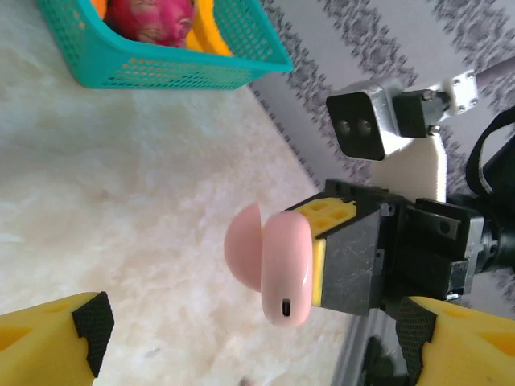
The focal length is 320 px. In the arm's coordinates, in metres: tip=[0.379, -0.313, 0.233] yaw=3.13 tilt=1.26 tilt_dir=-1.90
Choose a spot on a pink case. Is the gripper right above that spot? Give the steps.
Pink case: at (278, 269)
Spot straight below the gripper: (38, 384)
Error right in the picture ≈ 0.020 m
Error up in the picture ≈ 0.022 m
Picture right, in the arm's axes = (cos(yaw), sin(yaw)) = (cos(3.13), sin(3.13)) = (-1.000, 0.012)
Picture up, in the arm's axes = (-sin(yaw), cos(yaw)) = (-0.012, -1.000)
Move = error right · picture right + error up · picture up = 0.020 · (-1.000, 0.012) + 0.022 · (-0.012, -1.000) = (-0.020, -0.022) m
New position = tip + move = (0.379, -0.313) + (-0.020, -0.022) = (0.359, -0.335) m
Distance to move = √((-0.020)² + (-0.022)²) = 0.030 m
Lined up (within 0.02 m)? 0.030 ≥ 0.02, so no
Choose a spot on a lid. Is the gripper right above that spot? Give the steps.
Lid: at (241, 245)
Spot straight below the gripper: (38, 384)
Error right in the picture ≈ 0.017 m
Error up in the picture ≈ 0.039 m
Picture right, in the arm's axes = (cos(yaw), sin(yaw)) = (cos(3.13), sin(3.13)) = (-1.000, 0.012)
Picture up, in the arm's axes = (-sin(yaw), cos(yaw)) = (-0.012, -1.000)
Move = error right · picture right + error up · picture up = 0.017 · (-1.000, 0.012) + 0.039 · (-0.012, -1.000) = (-0.017, -0.039) m
New position = tip + move = (0.379, -0.313) + (-0.017, -0.039) = (0.362, -0.352) m
Distance to move = √((-0.017)² + (-0.039)²) = 0.043 m
Lined up (within 0.02 m)? 0.043 ≥ 0.02, so no
